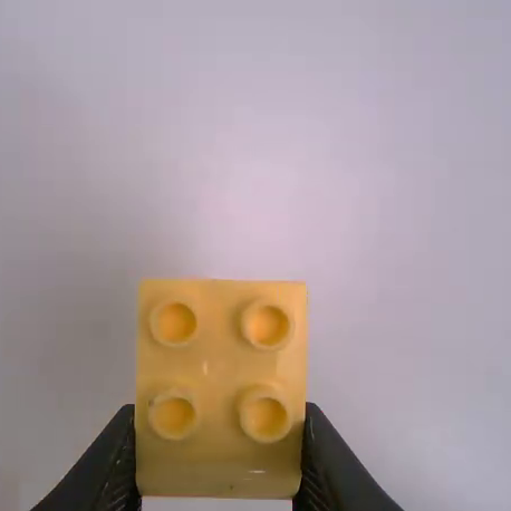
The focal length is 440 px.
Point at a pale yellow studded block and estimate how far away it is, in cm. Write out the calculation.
Pixel: (222, 345)
Edge pixels: (218, 496), (223, 281)
Span in pixels = √((223 − 218)² + (496 − 281)²) = 215 px
Physical span ≈ 4.1 cm
Distance from the camera = focal length × physical span ÷ span in pixels = 440 × 4.1 ÷ 215 = 8.4 cm
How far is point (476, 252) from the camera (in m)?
0.193
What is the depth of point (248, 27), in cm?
16.8
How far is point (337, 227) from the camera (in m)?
0.182
